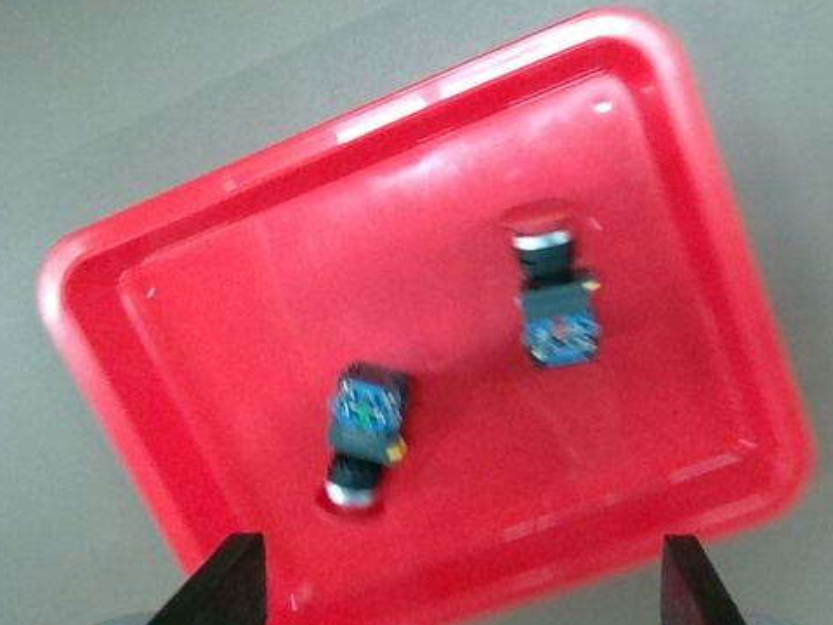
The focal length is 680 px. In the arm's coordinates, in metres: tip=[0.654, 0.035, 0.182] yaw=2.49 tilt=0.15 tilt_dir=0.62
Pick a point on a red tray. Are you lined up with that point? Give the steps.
Red tray: pixel (209, 313)
Going straight down, the gripper lands at: (505, 327)
Offset right in the image ≈ -0.158 m
Offset up in the image ≈ 0.009 m
Image right, in the arm's axes = (cos(yaw), sin(yaw)) = (cos(2.49), sin(2.49)) = (-0.795, 0.606)
Image up, in the arm's axes = (-sin(yaw), cos(yaw)) = (-0.606, -0.795)
Move = offset right × image right + offset up × image up = -0.158 × (-0.795, 0.606) + 0.009 × (-0.606, -0.795) = (0.120, -0.103) m
Target = tip + move = (0.654, 0.035) + (0.120, -0.103) = (0.774, -0.068) m
Distance to move = √(0.120² + (-0.103)²) = 0.158 m
Lined up (within 0.02 m)? 0.158 ≥ 0.02, so no
